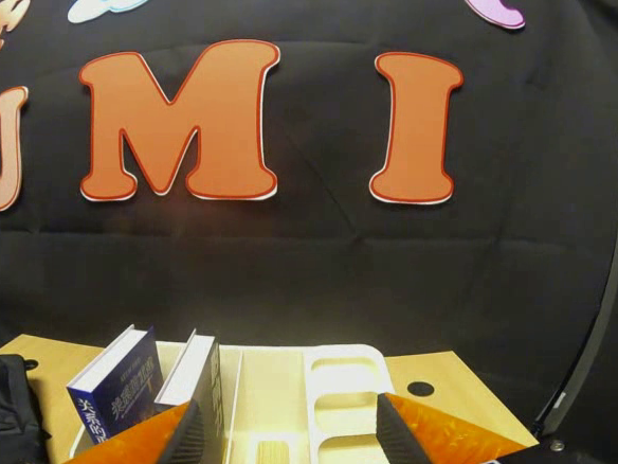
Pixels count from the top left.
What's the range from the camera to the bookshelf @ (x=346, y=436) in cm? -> I'd say 28.9 centimeters.
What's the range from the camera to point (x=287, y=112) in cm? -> I'd say 52.3 centimeters.
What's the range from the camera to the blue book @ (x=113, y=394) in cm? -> I'd say 24.8 centimeters.
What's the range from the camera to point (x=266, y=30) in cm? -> I'd say 48.3 centimeters.
